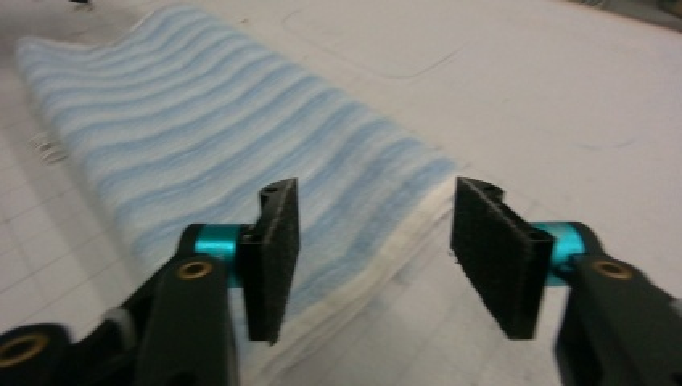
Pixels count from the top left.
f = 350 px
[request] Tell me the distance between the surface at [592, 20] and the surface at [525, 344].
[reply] 32.6 cm
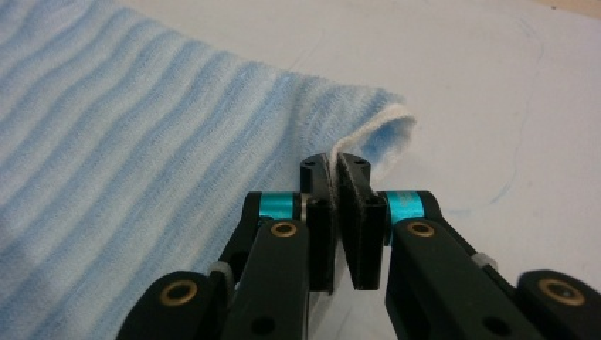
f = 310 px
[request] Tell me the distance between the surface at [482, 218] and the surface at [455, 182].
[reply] 2.0 cm
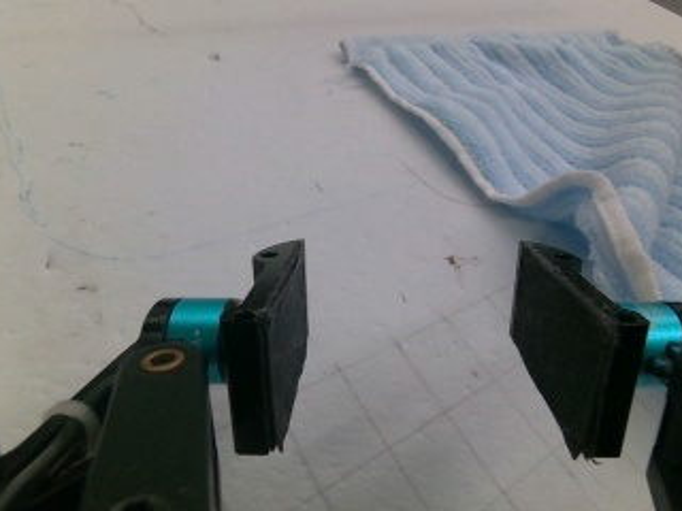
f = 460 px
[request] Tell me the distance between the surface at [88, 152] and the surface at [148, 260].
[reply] 5.7 cm
